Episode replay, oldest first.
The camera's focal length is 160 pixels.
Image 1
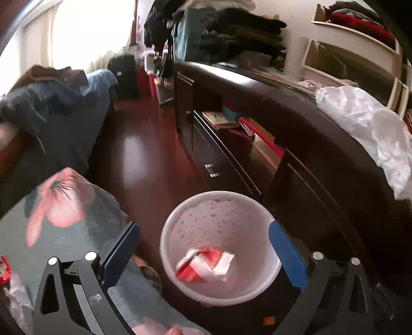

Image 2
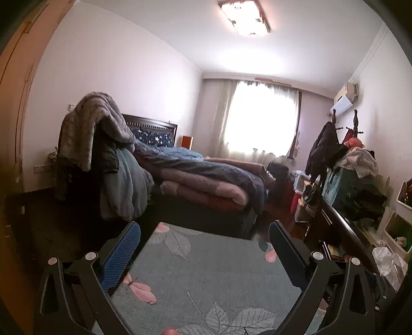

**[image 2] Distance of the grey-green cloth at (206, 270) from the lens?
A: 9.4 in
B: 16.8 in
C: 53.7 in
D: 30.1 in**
B: 16.8 in

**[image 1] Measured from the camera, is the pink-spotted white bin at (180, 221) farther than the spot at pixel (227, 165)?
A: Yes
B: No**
B: No

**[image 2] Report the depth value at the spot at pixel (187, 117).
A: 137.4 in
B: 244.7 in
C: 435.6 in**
A: 137.4 in

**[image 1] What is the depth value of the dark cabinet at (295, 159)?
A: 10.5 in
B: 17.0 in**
A: 10.5 in

